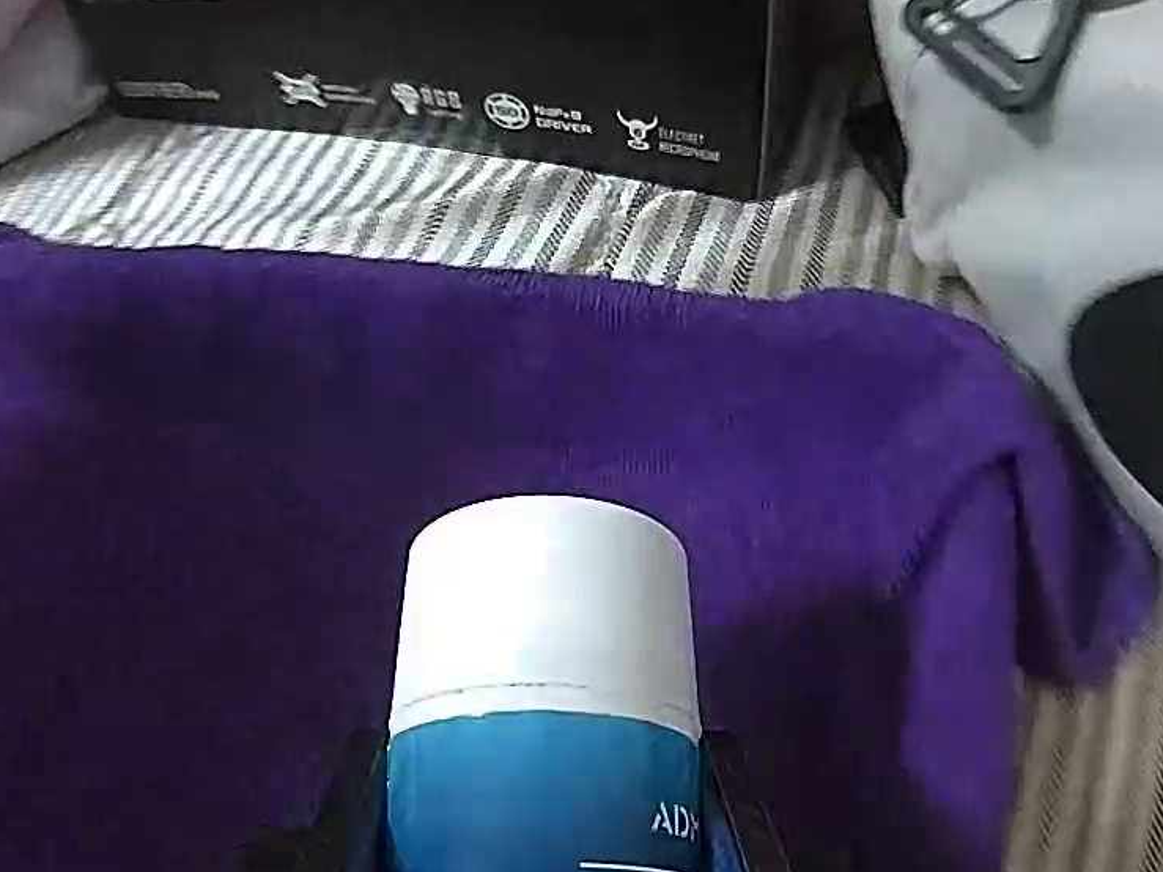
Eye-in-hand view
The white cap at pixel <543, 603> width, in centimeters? 3.3 cm
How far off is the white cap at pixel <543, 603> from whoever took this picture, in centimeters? It's roughly 10.3 cm from the lens.
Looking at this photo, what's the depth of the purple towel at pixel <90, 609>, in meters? It's about 0.189 m away.
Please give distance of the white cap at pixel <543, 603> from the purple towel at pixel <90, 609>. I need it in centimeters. They're about 12.9 cm apart.
